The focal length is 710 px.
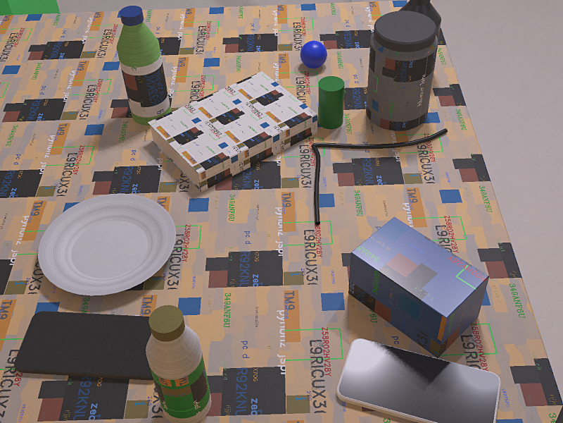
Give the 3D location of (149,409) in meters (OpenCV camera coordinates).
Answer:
(-0.134, 0.201, 0.723)

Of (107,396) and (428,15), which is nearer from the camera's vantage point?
(107,396)

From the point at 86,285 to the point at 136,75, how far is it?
0.318 m

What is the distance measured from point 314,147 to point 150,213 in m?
0.246

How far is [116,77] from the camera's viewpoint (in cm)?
113.7

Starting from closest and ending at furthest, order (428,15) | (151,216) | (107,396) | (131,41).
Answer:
(107,396) < (151,216) < (131,41) < (428,15)

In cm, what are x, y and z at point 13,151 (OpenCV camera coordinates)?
(-38.1, -8.5, 101.6)

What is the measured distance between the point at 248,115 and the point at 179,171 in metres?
0.126

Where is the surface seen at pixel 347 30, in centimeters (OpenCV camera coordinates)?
(11.2, -30.7, 121.2)

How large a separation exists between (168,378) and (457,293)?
0.299 m

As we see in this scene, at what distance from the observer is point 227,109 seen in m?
1.014

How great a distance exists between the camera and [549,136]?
88.23 inches

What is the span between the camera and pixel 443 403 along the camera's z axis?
70.9 centimetres

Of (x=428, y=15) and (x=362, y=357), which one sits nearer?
(x=362, y=357)

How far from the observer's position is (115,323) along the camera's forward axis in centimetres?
79.0

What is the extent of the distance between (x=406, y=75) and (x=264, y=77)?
0.740ft

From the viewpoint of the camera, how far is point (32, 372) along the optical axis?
0.755 meters

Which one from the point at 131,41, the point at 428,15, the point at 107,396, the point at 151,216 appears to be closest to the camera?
the point at 107,396

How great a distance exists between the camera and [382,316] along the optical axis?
0.790m

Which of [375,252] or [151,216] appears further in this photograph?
[151,216]

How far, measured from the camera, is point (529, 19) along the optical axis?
2725 mm

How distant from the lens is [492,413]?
0.700 m

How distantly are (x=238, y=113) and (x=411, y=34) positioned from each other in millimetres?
260
